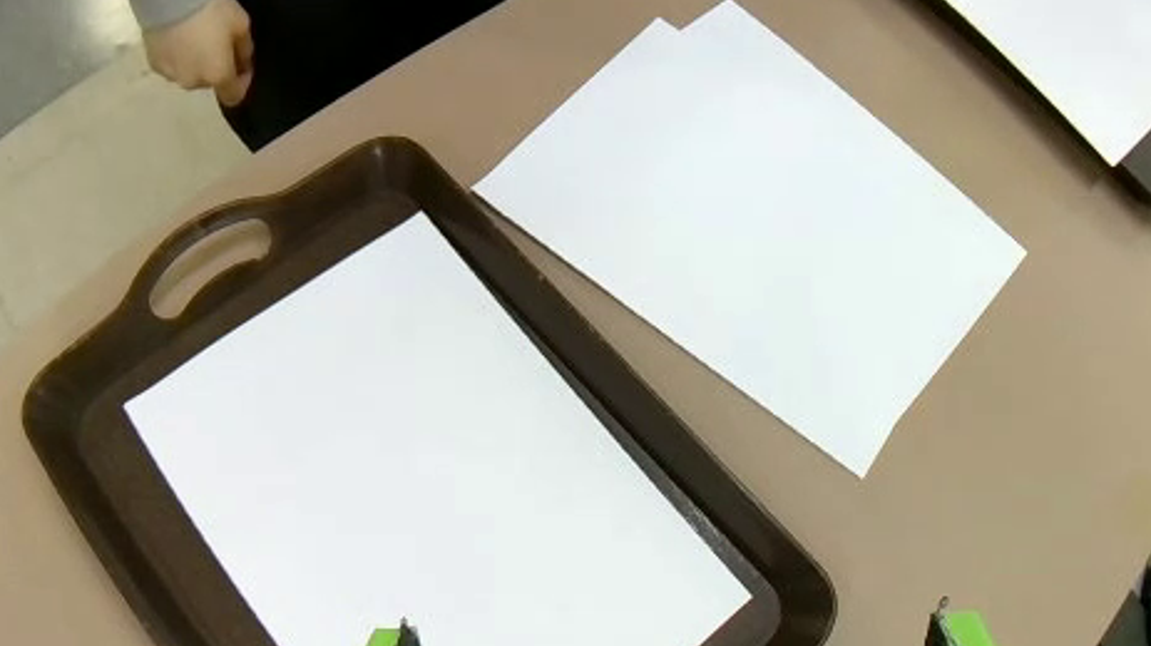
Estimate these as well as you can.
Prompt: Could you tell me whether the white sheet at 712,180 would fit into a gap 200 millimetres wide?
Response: no

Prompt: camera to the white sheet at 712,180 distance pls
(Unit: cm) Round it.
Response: About 58 centimetres.

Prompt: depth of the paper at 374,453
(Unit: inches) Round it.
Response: 18 inches, roughly.

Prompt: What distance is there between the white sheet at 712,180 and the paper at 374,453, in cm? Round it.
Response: About 28 centimetres apart.

